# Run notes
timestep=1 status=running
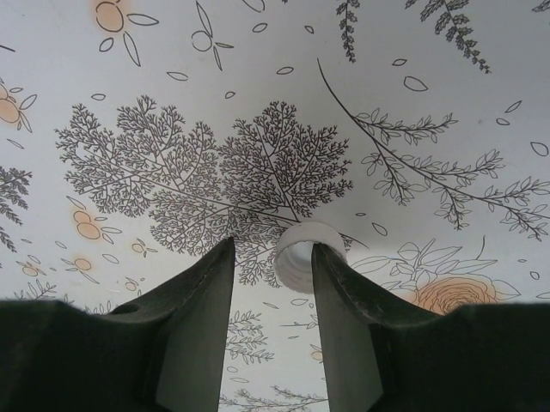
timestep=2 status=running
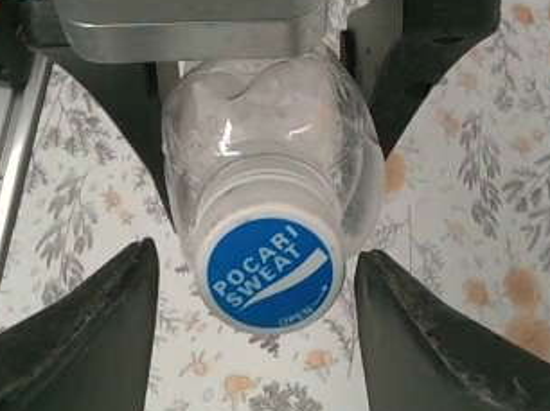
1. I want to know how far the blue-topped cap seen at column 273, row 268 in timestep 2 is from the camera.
13.5 cm
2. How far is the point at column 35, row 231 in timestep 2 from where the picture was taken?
48.2 cm
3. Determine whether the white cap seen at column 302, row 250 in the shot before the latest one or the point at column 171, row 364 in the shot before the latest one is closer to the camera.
the point at column 171, row 364 in the shot before the latest one
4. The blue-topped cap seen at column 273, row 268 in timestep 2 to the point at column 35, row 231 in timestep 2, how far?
38.3 cm
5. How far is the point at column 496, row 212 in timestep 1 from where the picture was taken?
13.3 cm
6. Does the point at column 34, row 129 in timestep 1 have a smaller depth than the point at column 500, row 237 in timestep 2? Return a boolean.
true
